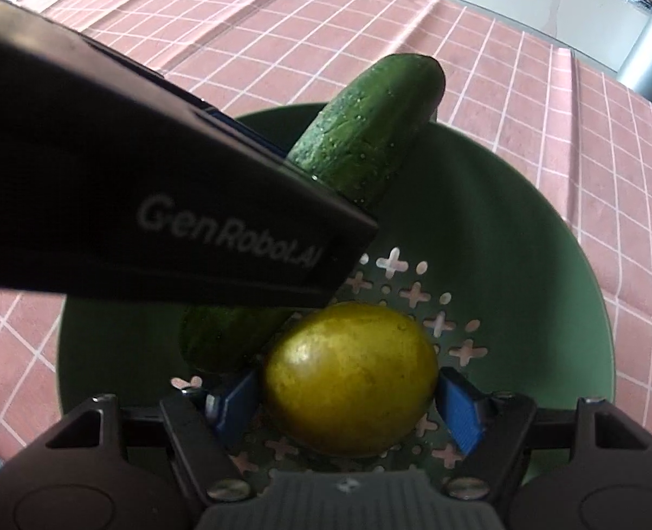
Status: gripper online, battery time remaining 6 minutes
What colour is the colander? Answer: Green
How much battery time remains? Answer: 6 minutes
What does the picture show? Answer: A gripper holds a yellow-green, rounded piece of produce over a green colander that also has a cucumber-like vegetable in it.
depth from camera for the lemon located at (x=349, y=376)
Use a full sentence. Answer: The camera's distance to the lemon located at (x=349, y=376) comes out to 11 cm.
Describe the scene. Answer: A black gripper with blue pads is closed around a shiny yellow-green, rounded fruit or vegetable over a green bowl with cross-shaped and oval holes. A dark green cucumber-like vegetable lies in the bowl, partly hidden by a black bar marked GenRobot.AI. The surface underneath is pink with a grid of white lines.
